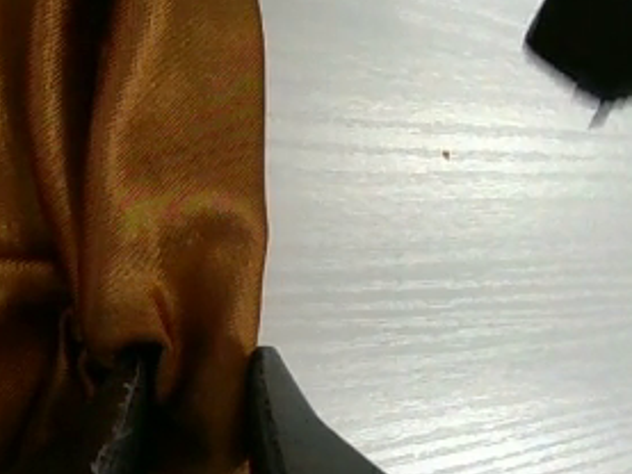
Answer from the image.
Find the depth of the surface at <566, 340>. (Unit: inches) A rough figure will do. Format: JSON
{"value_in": 9}
Depth to the surface at <131, 379>, please. (Unit: inches) A rough figure will do. Format: JSON
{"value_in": 5}
What distance is the surface at <411, 78> from the camera at in inches? A rough figure will do. Format: JSON
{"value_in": 8}
Work out how far the surface at <425, 74> is from the camera's viewpoint. (Unit: inches) A rough figure will do. Format: JSON
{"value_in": 8}
